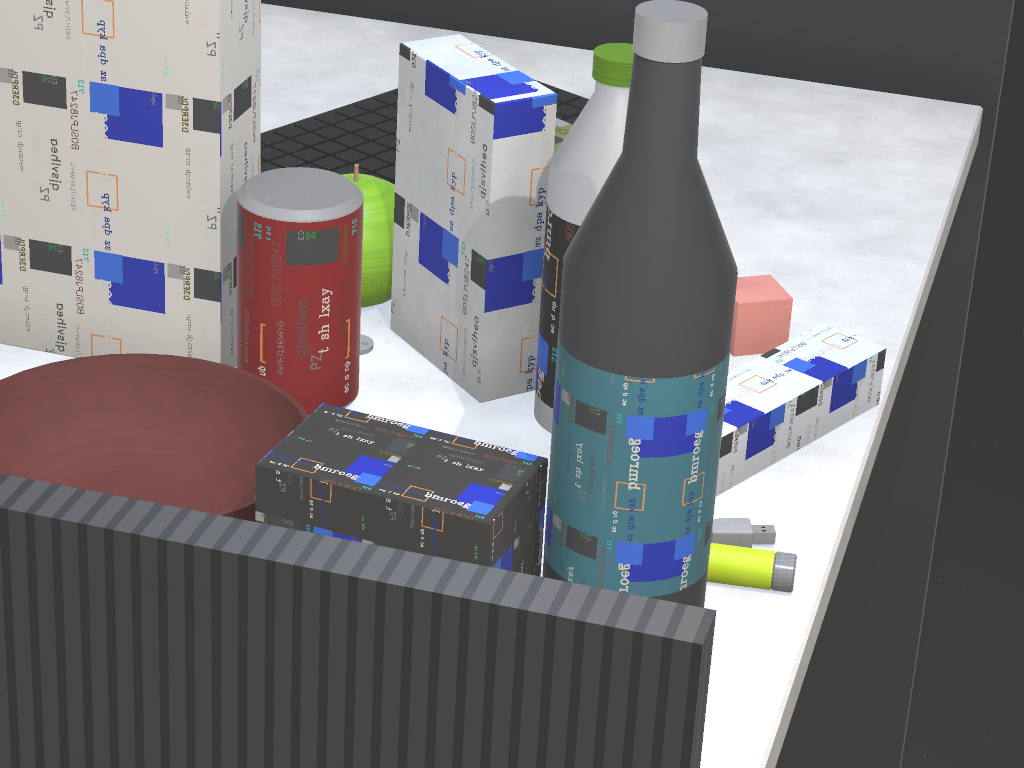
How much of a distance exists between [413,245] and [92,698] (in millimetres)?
619

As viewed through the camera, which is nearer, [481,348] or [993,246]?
[481,348]

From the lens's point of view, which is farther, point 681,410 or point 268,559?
point 681,410

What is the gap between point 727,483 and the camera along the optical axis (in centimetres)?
128.9

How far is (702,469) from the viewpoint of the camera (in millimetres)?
1104

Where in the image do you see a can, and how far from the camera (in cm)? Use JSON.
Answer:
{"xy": [301, 283], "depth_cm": 129.6}

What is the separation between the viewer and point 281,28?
1895mm

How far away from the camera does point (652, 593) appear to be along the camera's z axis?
3.674ft

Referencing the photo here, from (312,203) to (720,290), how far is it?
0.30 meters

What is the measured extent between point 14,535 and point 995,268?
2551 mm

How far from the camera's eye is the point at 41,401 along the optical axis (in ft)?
4.18

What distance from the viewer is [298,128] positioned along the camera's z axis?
1.67 metres

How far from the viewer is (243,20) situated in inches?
51.43

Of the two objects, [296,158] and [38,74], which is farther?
[296,158]

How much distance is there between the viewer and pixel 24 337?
1.39m

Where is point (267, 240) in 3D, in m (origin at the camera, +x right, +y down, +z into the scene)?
(-0.126, -0.074, 1.288)

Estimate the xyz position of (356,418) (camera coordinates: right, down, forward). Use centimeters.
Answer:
(-7.3, 1.6, 117.6)

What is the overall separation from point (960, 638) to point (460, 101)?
4.127 feet

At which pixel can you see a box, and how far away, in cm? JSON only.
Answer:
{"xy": [470, 213], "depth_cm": 133.1}
